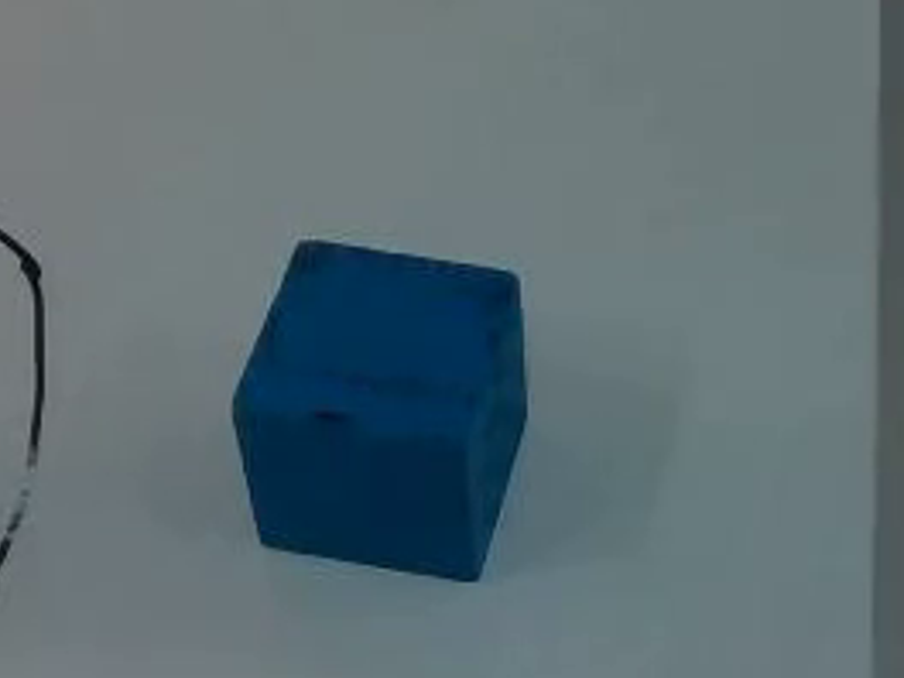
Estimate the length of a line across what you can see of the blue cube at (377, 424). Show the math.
Physical size ≈ 7.0 cm
Endpoints: (353, 564), (407, 253)
Apparent size = √((407 - 353)² + (564 - 253)²) = 316 px
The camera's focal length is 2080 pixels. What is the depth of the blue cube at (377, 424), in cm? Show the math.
Depth = focal length × physical size / apparent size = 2080 × 7.0 / 316 = 46.1 cm
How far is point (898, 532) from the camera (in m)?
0.470
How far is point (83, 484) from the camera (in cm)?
47.8
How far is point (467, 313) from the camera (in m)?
0.441
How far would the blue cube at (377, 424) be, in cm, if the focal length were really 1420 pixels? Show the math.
Depth = focal length × physical size / apparent size = 1420 × 7.0 / 316 = 31.5 cm
